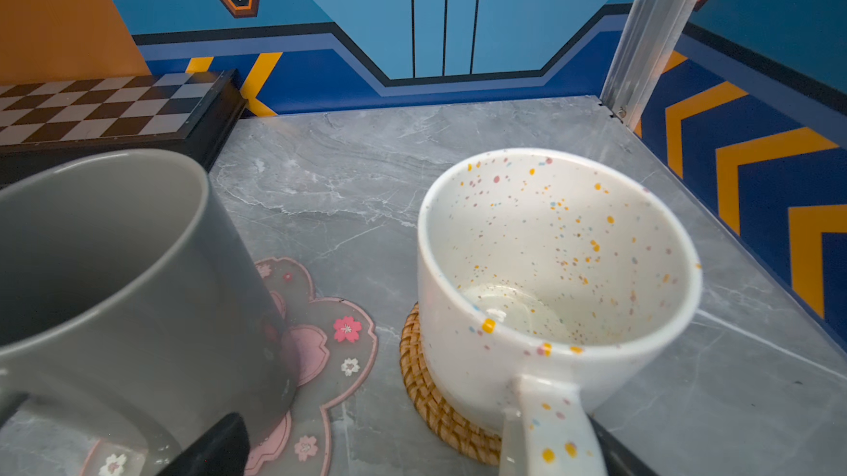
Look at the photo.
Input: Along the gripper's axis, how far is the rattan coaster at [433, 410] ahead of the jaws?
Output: 4.9 cm
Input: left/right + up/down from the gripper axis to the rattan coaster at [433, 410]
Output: Right: 1.6 cm and down: 5.7 cm
